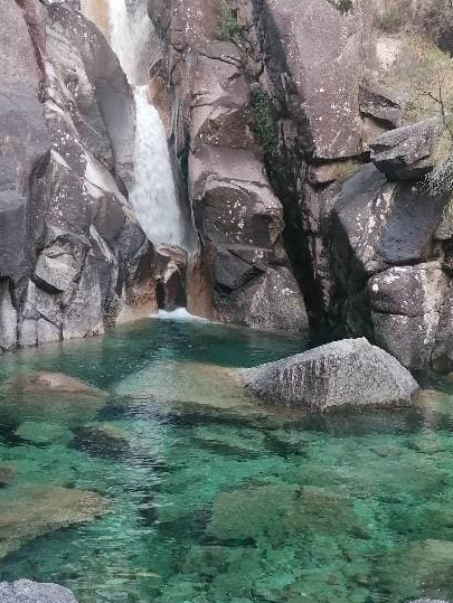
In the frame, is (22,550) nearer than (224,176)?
Yes

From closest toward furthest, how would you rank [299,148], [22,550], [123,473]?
[22,550], [123,473], [299,148]

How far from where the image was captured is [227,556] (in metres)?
8.21

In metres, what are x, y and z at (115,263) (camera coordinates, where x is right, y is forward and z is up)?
(-2.17, 18.56, 0.75)

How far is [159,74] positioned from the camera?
21870 millimetres

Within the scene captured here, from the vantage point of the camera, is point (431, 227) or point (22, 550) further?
point (431, 227)

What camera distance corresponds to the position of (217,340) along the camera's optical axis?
1730cm

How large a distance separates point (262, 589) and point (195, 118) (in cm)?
1377

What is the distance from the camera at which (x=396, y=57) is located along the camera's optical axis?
18390 millimetres

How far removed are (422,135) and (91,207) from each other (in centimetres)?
623

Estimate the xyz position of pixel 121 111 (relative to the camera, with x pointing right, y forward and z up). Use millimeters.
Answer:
(-2320, 20784, 4215)

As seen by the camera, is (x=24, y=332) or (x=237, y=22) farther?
(x=237, y=22)

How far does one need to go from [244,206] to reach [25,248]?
16.7 ft

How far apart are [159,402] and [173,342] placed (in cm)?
413

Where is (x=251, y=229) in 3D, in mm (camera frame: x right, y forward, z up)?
(482, 19180, 1443)

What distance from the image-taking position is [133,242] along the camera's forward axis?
19.0 m

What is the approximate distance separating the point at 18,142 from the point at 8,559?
929 centimetres

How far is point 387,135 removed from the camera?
52.3 ft

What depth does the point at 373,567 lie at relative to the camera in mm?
8152

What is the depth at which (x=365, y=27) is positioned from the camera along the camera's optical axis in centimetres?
1838

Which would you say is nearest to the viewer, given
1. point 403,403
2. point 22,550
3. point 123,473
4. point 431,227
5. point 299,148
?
point 22,550

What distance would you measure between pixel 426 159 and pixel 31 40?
26.3 feet

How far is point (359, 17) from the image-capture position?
1826 centimetres
